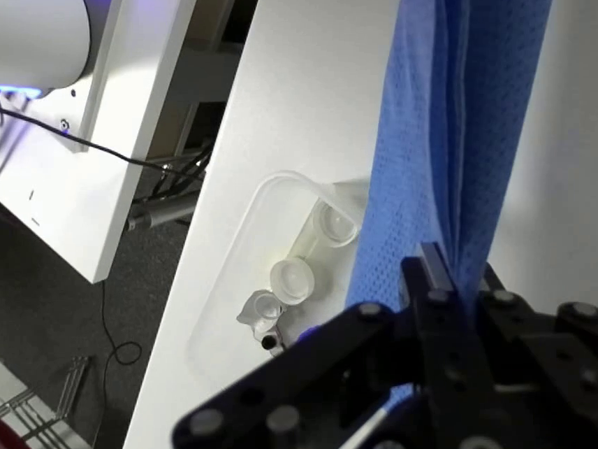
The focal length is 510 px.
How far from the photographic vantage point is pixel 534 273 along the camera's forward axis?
0.862 feet

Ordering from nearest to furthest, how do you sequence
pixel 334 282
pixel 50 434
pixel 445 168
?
1. pixel 445 168
2. pixel 334 282
3. pixel 50 434

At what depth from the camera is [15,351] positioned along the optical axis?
2369 mm

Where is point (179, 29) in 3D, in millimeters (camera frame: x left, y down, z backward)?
(124, -206, -556)

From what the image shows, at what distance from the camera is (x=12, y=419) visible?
2.11m

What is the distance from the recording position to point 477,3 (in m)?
0.16

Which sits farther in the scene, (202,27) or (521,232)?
(202,27)

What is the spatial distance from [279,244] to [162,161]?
494 mm

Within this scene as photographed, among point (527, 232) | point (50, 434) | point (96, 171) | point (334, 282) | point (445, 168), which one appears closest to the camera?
point (445, 168)

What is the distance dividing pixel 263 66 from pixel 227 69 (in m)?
0.46

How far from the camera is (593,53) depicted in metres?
0.23

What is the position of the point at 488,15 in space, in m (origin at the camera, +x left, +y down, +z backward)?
(-0.060, -0.066, -0.157)

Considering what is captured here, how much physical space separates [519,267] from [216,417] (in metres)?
0.22

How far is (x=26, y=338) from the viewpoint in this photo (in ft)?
7.56

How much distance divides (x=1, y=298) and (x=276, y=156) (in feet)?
7.79

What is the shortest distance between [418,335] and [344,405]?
0.02 meters

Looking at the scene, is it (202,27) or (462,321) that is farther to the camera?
(202,27)

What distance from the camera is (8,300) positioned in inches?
90.85

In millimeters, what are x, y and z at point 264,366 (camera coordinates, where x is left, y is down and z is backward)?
(7, 28, -103)

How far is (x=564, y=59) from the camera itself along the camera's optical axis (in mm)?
231

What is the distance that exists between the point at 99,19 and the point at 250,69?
333mm

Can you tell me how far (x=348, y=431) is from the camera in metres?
0.11
